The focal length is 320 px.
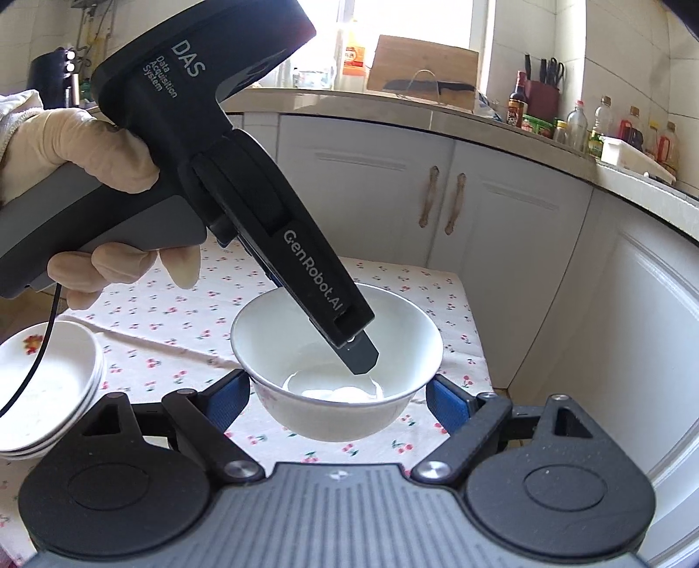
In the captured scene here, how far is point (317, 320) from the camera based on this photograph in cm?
11.0

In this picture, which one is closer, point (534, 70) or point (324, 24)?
point (534, 70)

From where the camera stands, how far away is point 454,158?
626 millimetres

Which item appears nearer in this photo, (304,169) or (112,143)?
(112,143)

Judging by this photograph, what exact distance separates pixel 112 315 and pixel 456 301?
504 mm

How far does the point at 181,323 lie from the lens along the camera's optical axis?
37.7 centimetres

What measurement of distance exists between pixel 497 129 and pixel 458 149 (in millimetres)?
104

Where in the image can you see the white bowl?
(337, 362)

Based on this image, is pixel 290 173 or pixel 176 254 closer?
pixel 176 254

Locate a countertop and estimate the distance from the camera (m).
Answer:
(393, 110), 0.558 m

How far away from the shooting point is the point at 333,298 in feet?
0.357

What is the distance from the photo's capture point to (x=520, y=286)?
0.751 meters

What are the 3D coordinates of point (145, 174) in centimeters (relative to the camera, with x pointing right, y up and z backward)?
(-6.8, 4.4, -9.4)

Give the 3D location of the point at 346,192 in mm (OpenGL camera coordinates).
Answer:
(19, 240, -711)

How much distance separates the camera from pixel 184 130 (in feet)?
0.281

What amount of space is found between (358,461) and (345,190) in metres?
0.595

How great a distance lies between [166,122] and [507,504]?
132mm

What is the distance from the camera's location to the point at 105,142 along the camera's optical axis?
8.4 cm

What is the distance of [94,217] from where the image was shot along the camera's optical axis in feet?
0.342
